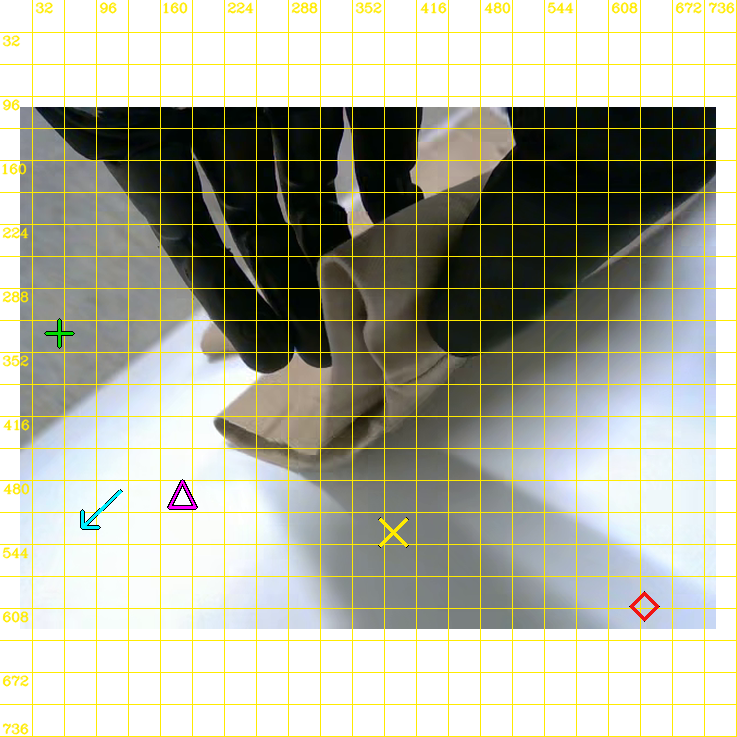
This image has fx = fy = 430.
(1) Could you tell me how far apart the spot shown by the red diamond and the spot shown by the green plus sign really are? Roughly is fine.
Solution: 704 millimeters
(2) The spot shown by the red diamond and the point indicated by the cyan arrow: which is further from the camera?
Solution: the point indicated by the cyan arrow
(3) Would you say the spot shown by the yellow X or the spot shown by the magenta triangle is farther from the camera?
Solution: the spot shown by the magenta triangle
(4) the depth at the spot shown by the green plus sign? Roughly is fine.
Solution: 592 millimeters
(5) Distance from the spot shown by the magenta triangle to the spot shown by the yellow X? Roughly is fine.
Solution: 195 millimeters
